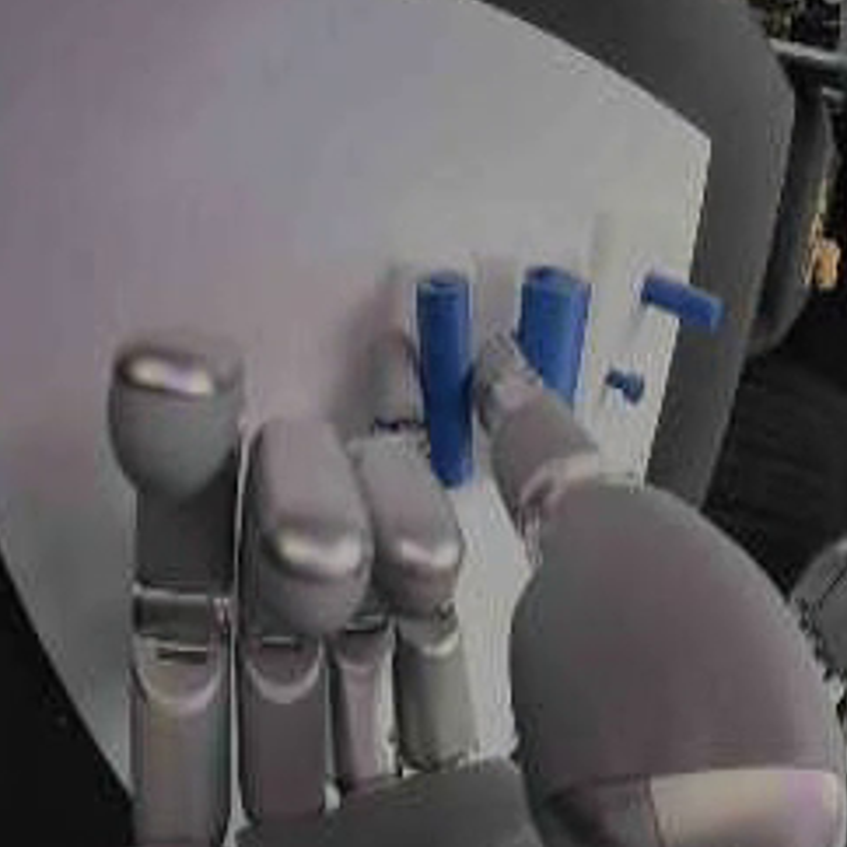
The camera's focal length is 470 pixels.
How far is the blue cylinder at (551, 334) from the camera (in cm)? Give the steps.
Real size ≈ 2.1 cm
Opposite edges: (520, 330), (583, 338)
Size in pixels = √((583 − 520)² + (338 − 330)²) = 64 px
Distance from the camera = focal length × real size / size in pixels = 470 × 2.1 / 64 = 15.4 cm
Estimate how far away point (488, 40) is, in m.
0.119
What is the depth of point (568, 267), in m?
0.185
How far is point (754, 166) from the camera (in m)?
0.378
